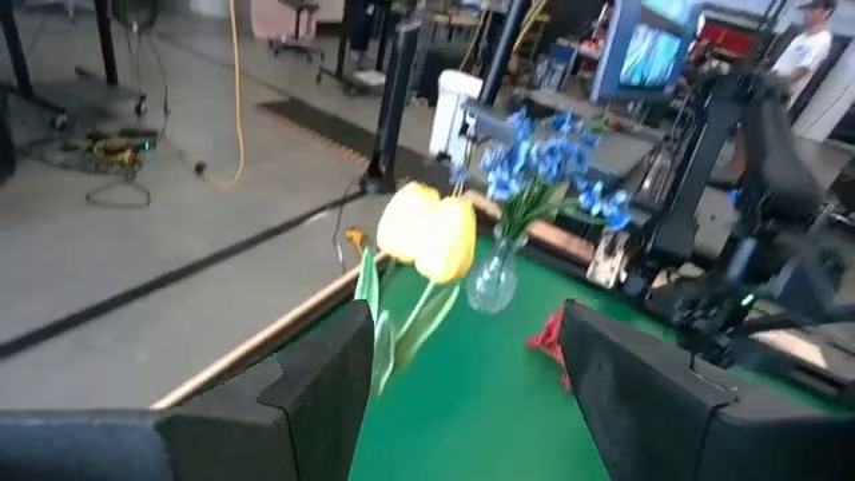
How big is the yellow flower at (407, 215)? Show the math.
Physical size ~ 5.0 cm
Opposite edges: (390, 256), (421, 183)
Size in pixels = sqrt((421 - 390)**2 + (256 - 183)**2) = 79 px
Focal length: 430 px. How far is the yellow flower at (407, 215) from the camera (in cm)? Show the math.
Distance from the camera = focal length * physical size / size in pixels = 430 * 5.0 / 79 = 27.2 cm
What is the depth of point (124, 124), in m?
2.813
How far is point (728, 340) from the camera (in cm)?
50.2
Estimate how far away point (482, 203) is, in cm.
98.7
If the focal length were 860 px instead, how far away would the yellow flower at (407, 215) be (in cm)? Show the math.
Distance from the camera = focal length * physical size / size in pixels = 860 * 5.0 / 79 = 54.4 cm
